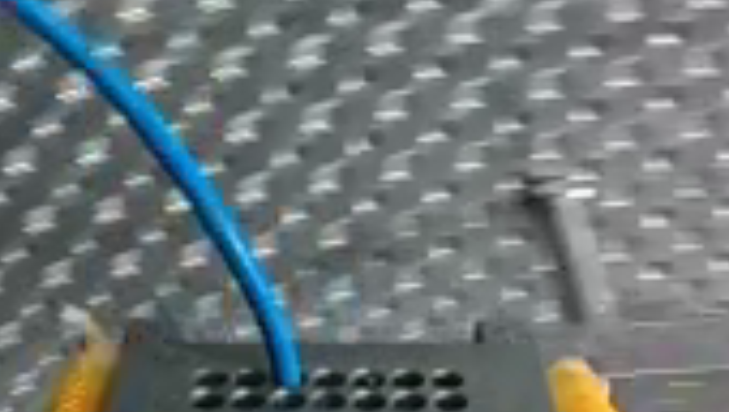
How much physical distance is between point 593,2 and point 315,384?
22.5 centimetres

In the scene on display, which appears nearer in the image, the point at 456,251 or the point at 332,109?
the point at 332,109

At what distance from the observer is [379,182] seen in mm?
354

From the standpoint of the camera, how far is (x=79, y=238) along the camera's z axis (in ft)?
1.171

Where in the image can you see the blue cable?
(45, 15)

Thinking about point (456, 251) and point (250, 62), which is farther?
point (456, 251)

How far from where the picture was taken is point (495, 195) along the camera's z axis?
0.360 meters

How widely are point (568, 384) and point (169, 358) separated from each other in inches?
1.63

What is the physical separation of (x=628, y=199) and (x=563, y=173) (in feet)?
0.070

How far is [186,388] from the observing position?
0.119m

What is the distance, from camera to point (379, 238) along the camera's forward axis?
36.5 centimetres

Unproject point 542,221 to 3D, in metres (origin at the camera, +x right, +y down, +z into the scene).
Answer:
(0.050, 0.004, 0.366)

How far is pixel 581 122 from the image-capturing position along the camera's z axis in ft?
1.136

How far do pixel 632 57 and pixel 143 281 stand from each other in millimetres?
149

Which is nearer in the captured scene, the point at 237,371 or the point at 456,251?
the point at 237,371

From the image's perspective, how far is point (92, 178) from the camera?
34.5 centimetres

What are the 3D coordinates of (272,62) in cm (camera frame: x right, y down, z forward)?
(-2.4, -3.7, 32.8)

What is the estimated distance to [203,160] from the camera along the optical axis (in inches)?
13.59
